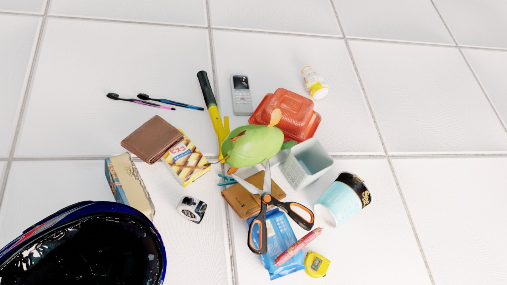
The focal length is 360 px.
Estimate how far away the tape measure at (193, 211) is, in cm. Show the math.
Edges: (178, 203), (204, 214)
Physical size across the view ≈ 6.6 cm
Size in the image = sqrt((204 - 178)^2 + (214 - 203)^2) = 28 px
Distance from the camera = focal length * physical size / size in the image = 360 * 6.6 / 28 = 84.9 cm
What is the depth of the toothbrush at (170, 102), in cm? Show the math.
Edges: (137, 95), (203, 110)
Physical size across the view ≈ 19.1 cm
Size in the image = sqrt((203 - 137)^2 + (110 - 95)^2) = 68 px
Distance from the camera = focal length * physical size / size in the image = 360 * 19.1 / 68 = 101.1 cm
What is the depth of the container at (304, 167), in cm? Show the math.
Edges: (285, 178), (324, 148)
Physical size across the view ≈ 12.8 cm
Size in the image = sqrt((324 - 285)^2 + (178 - 148)^2) = 49 px
Distance from the camera = focal length * physical size / size in the image = 360 * 12.8 / 49 = 94.0 cm
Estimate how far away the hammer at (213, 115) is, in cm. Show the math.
Edges: (200, 70), (222, 157)
Physical size across the view ≈ 24.6 cm
Size in the image = sqrt((222 - 200)^2 + (157 - 70)^2) = 90 px
Distance from the camera = focal length * physical size / size in the image = 360 * 24.6 / 90 = 98.4 cm
